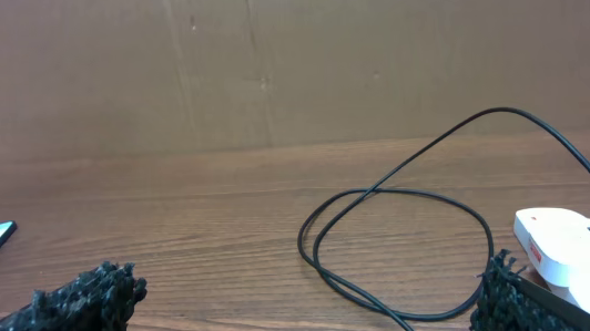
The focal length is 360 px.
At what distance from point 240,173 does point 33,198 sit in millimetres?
351

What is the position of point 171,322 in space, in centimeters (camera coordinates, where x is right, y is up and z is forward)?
(-11.2, -14.3, 33.5)

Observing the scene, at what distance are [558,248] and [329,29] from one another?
0.430 meters

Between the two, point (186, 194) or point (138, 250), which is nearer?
point (138, 250)

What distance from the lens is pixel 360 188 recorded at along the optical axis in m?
0.488

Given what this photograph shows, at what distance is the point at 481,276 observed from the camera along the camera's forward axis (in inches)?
12.77

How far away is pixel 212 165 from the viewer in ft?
2.061

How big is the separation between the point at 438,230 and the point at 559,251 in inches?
5.12

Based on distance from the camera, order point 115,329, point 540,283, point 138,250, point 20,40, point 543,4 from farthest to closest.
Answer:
point 20,40 → point 543,4 → point 138,250 → point 540,283 → point 115,329

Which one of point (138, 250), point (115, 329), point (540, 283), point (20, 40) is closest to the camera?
point (115, 329)

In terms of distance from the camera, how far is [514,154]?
0.510 metres

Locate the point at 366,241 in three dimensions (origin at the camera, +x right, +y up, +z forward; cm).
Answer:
(7.8, -8.3, 39.2)

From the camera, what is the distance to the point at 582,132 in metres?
0.537

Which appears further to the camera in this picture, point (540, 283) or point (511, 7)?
point (511, 7)

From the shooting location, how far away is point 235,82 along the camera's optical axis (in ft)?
2.054

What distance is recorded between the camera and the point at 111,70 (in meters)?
0.656

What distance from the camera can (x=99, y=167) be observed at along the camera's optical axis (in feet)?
2.275

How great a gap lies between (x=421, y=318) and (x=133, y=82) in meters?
0.607

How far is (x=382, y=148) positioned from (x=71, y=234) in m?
0.469

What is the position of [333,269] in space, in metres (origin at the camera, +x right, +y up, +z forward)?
(0.039, -0.104, 0.363)

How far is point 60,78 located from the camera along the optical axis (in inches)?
26.84

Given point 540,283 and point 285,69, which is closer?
point 540,283
